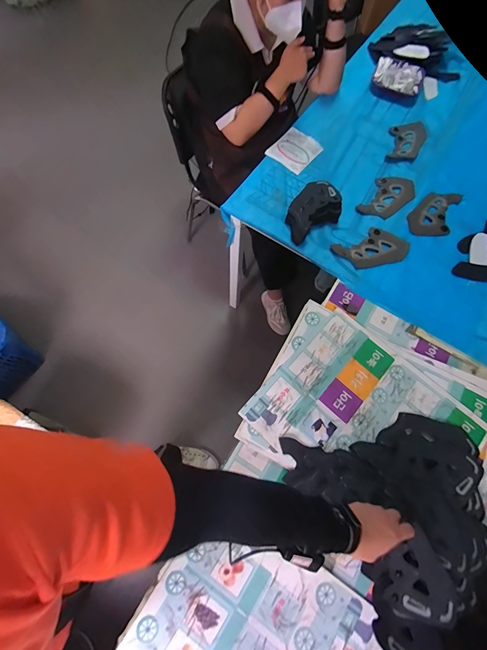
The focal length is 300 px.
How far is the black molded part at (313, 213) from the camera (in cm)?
89.6
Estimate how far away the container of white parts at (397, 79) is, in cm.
114.7
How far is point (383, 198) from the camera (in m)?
0.95
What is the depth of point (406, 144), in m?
1.05
